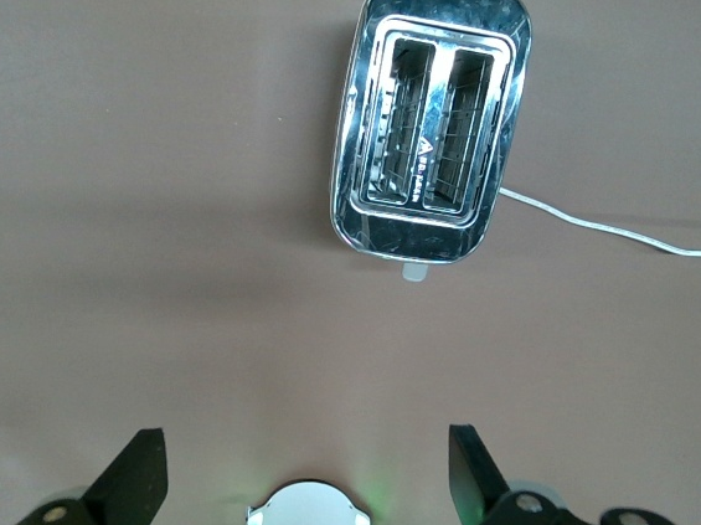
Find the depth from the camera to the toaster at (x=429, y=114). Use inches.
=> Its depth is about 16 inches.
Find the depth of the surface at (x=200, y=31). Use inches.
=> Its depth is about 22 inches.
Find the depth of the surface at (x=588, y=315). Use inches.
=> Its depth is about 27 inches.
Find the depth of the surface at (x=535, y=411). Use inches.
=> Its depth is about 28 inches.
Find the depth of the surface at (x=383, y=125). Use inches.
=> Its depth is about 20 inches.
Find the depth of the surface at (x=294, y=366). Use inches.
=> Its depth is about 27 inches.
